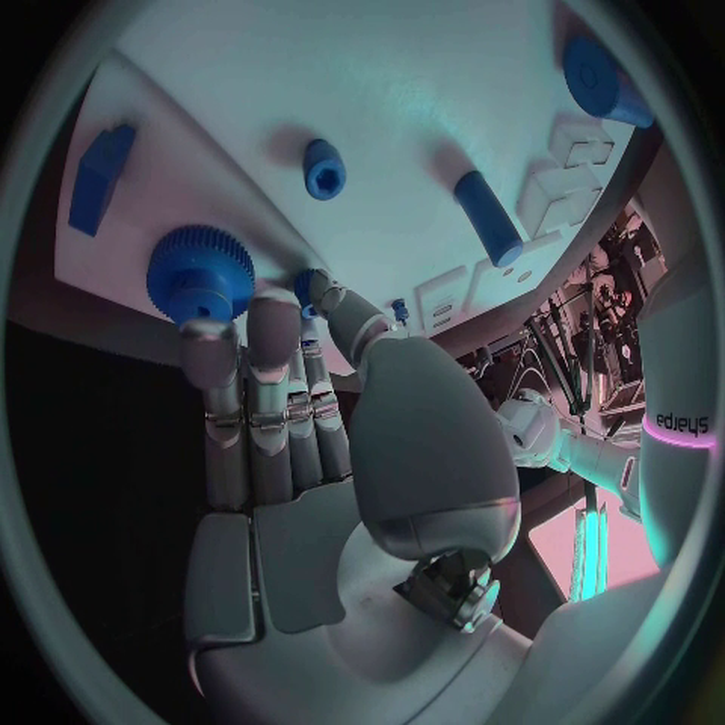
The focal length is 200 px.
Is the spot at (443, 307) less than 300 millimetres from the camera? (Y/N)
Y.
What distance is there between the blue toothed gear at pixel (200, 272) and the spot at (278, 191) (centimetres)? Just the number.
5.0
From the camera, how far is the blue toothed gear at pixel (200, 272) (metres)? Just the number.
0.076
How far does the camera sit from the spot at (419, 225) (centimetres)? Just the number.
10.4
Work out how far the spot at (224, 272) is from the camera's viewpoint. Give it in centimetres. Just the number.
8.4
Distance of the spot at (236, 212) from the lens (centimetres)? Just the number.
7.2
